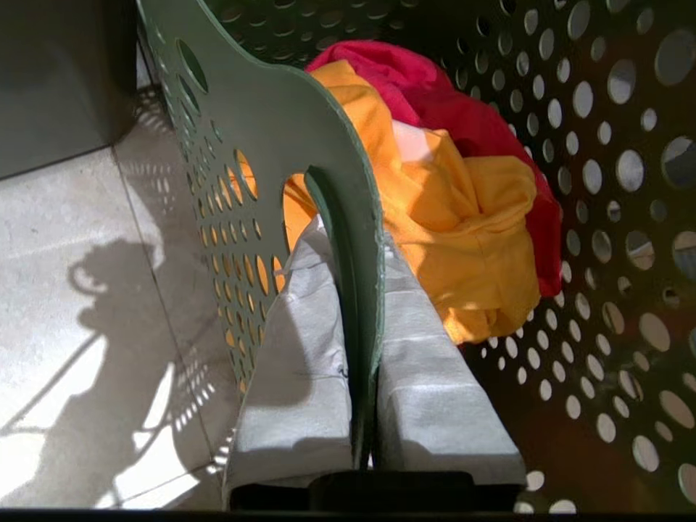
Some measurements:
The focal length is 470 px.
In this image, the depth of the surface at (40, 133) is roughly 49.5 cm.
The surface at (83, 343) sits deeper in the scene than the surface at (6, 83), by 18.0 cm.
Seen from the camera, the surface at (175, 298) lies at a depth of 63.1 cm.
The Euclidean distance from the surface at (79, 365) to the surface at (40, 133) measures 28.4 cm.
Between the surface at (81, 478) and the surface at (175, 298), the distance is 24.8 cm.
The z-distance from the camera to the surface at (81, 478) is 53.2 cm.
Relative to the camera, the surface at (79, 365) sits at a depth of 56.2 cm.
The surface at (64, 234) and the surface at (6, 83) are 24.9 cm apart.
